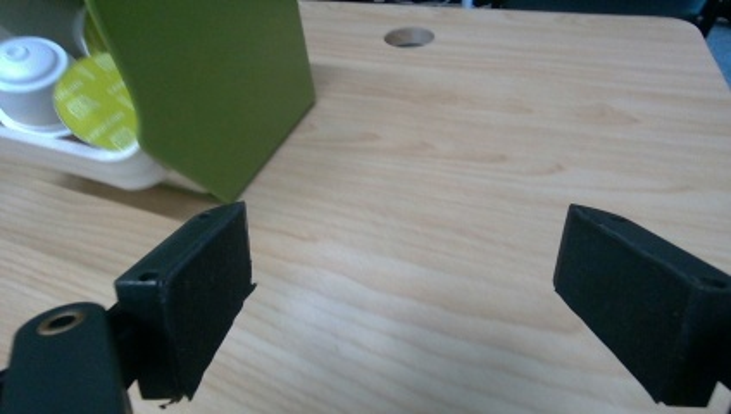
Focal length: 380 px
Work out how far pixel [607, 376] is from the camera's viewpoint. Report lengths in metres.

0.142

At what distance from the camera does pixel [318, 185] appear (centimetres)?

22.9

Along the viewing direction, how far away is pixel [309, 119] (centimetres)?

27.9

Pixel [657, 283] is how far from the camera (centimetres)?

6.8

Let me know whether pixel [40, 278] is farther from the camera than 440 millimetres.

no

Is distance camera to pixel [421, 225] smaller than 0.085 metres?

no

